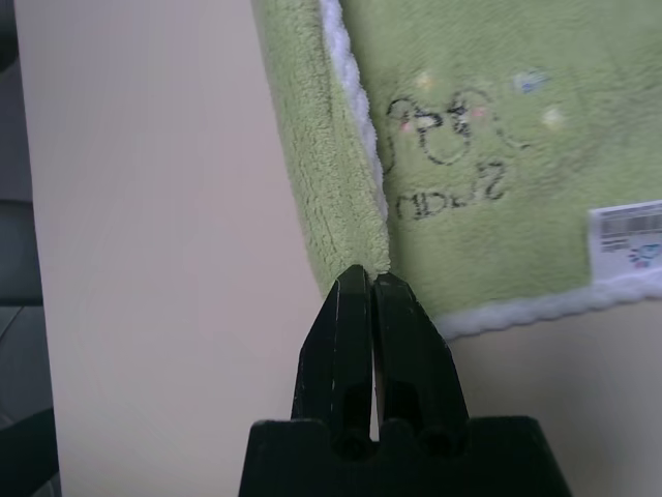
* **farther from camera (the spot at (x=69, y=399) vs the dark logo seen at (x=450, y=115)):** The spot at (x=69, y=399)
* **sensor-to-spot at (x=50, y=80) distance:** 17.5 cm
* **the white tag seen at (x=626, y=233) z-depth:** 12.6 cm
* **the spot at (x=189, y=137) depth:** 16.2 cm
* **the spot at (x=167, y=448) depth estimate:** 16.0 cm
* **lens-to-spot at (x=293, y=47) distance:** 13.8 cm
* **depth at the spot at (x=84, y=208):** 17.0 cm
